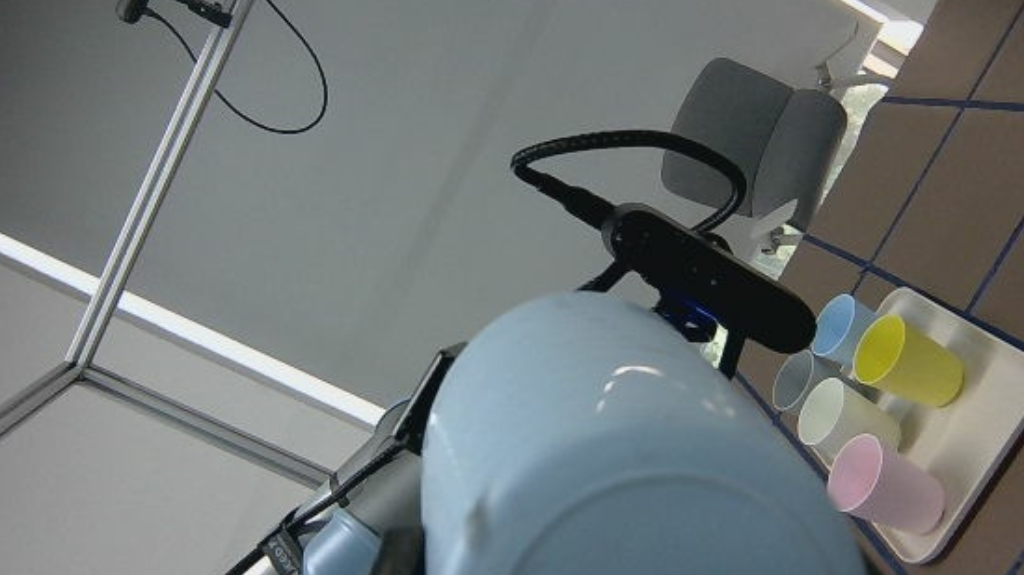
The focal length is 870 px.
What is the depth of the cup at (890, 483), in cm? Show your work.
True size ≈ 6.3 cm
Edge pixels: (868, 518), (906, 460)
Size in pixels = √((906 − 868)² + (518 − 460)²) = 69 px
Distance = focal length × true size ÷ size in pixels = 870 × 6.3 ÷ 69 = 79.4 cm
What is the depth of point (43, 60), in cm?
228.1
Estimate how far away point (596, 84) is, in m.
2.33
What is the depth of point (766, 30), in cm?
233.3
